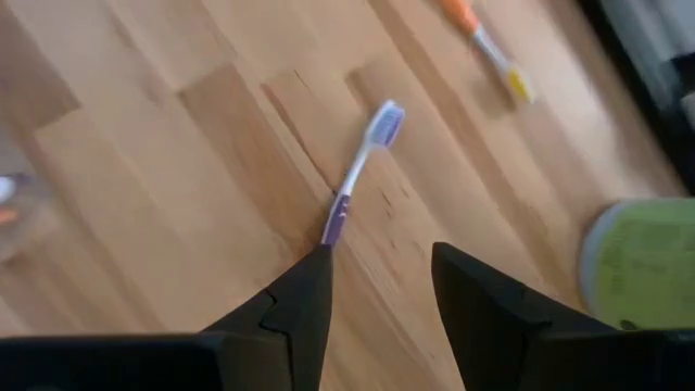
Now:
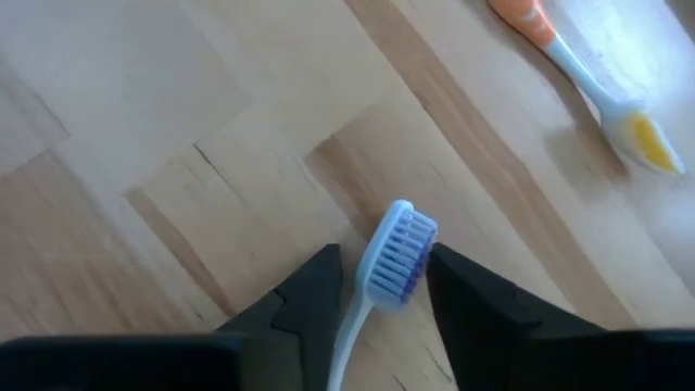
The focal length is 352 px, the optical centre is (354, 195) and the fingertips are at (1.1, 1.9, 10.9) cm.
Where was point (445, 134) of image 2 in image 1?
[417, 74]
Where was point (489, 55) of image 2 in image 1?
[441, 37]
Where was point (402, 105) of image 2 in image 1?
[396, 58]
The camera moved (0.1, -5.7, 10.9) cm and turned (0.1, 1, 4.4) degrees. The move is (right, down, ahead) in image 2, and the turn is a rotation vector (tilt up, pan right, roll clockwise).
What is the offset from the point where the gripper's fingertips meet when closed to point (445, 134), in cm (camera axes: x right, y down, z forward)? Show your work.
Same point in image 1: (417, 74)
Lens distortion: small
With the camera's turn undone = (417, 74) rotated by (-0.1, -1, -4.4) degrees = (401, 71)
Shift in y = 71 - 134 = -63 px
Pixels from centre = 71 - 195 = -124 px
Depth = (focal length * move down - pixels from centre * move ahead) / shift = (352 * (-5.7) - (-124) * 10.9) / (-63) = (-2006.4 - (-1351.6)) / (-63) = -654.8 / (-63) = 10.4 cm
Right of the camera = (x - centre x) * depth / focal length = (445 - 354) * 10.4 / 352 = 2.7 cm
Down from the camera = (y - centre y) * depth / focal length = (134 - 195) * 10.4 / 352 = -1.8 cm
From the fingertips = (right, down, depth) - fingertips = (2.7, -1.8, 10.4) - (1.1, 1.9, 10.9) = (1.6, -3.7, -0.5) cm
Would closing now pinch that exact spot? no
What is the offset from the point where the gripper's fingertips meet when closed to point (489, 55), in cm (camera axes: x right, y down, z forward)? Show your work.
Same point in image 1: (441, 37)
Lens distortion: small
With the camera's turn undone = (441, 37) rotated by (-0.1, -1, -4.4) degrees = (422, 32)
Shift in x = 422 - 489 = -67 px
Pixels from centre = 422 - 354 = 68 px
Depth = (focal length * move right - pixels from centre * move ahead) / shift = (352 * 0.1 - 68 * 10.9) / (-67) = (35.2 - 741.2) / (-67) = -706 / (-67) = 10.5 cm
Right of the camera = (x - centre x) * depth / focal length = (489 - 354) * 10.5 / 352 = 4.0 cm
Down from the camera = (y - centre y) * depth / focal length = (55 - 195) * 10.5 / 352 = -4.2 cm
From the fingertips = (right, down, depth) - fingertips = (4.0, -4.2, 10.5) - (1.1, 1.9, 10.9) = (2.9, -6.1, -0.4) cm
Would closing now pinch that exact spot? no
